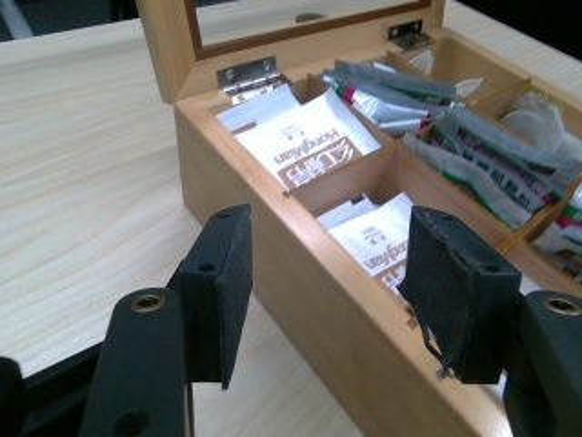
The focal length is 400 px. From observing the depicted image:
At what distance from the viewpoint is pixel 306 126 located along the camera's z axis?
0.207 m

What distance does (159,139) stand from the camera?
288 mm

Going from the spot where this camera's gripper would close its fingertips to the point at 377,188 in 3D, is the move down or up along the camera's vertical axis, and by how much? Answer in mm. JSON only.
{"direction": "up", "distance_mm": 24}

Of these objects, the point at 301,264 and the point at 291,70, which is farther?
the point at 291,70

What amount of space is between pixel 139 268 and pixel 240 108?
4.03 inches

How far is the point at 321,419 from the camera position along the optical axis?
0.178m

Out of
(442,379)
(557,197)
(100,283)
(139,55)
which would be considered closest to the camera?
(442,379)

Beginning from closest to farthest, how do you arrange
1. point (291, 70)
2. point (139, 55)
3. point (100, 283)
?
1. point (100, 283)
2. point (291, 70)
3. point (139, 55)

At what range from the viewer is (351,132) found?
206mm

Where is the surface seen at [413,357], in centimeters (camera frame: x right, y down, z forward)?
(3.9, 4.4, 12.4)

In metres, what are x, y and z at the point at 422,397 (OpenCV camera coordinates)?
(0.043, 0.058, 0.127)

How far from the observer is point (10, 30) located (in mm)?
1482

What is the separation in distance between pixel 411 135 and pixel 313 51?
0.087 meters

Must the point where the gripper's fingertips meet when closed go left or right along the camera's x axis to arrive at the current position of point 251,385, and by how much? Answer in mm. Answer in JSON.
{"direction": "left", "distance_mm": 30}

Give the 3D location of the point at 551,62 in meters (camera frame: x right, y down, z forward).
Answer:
(0.314, -0.187, 0.465)

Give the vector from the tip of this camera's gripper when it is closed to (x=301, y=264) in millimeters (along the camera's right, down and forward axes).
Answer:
(-8, 11, 45)

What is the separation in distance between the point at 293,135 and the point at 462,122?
3.45 inches

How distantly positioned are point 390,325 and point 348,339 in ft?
0.083

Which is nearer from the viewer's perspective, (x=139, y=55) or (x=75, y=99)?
(x=75, y=99)

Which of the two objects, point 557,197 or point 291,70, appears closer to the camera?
point 557,197

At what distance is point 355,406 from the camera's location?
17.0 centimetres

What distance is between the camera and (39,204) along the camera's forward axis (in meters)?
0.236

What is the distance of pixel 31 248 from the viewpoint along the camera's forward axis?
0.712 feet

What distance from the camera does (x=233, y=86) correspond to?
212 millimetres

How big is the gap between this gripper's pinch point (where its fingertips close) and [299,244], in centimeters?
3.9

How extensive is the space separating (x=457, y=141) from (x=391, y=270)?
0.084 meters

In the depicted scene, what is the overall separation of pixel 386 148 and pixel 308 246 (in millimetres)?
75
